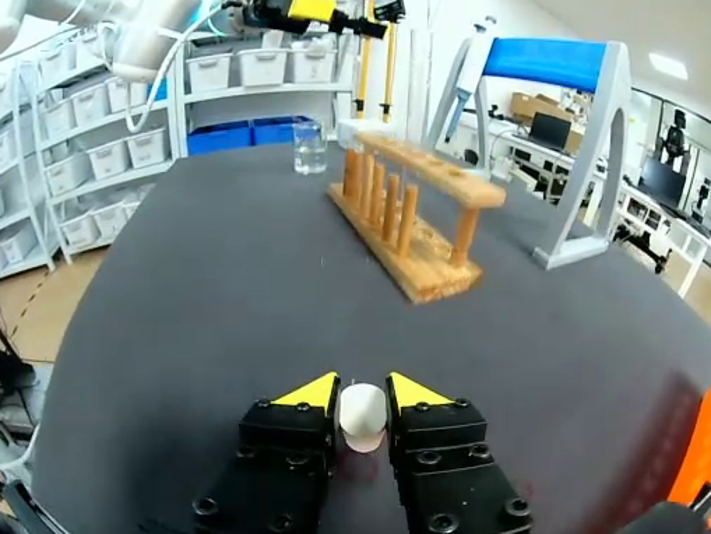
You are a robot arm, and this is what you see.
If you stretched a string from point (531, 337) straight to point (264, 189), how long would it be? A rough figure will do.
=> 393 millimeters
Checking: how far is point (531, 337) from my camera right now? A rough figure will do.
=> 189 millimeters
Can you tell how far point (580, 443) is from the camera? A rough figure will do.
=> 112 millimeters
What's the z-distance of point (166, 432) from the camera? A rough figure will do.
=> 119 millimeters
